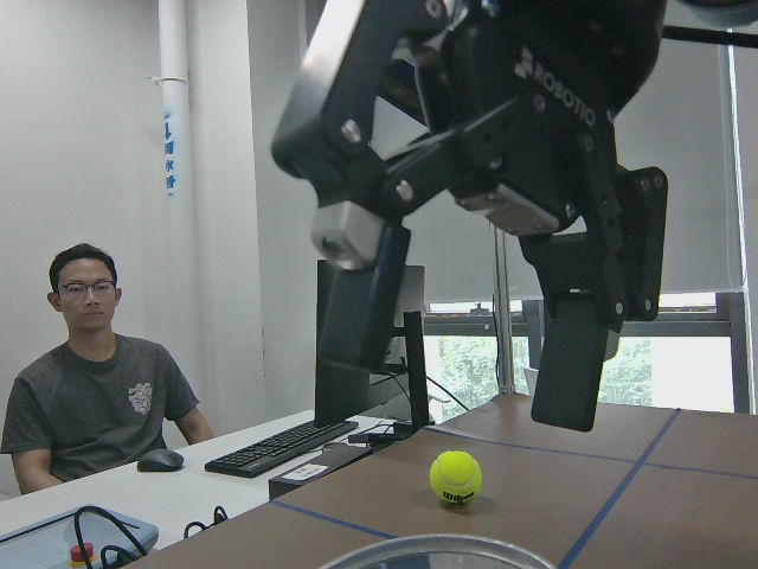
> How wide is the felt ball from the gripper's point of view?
6.8 cm
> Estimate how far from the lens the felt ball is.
70.9 cm
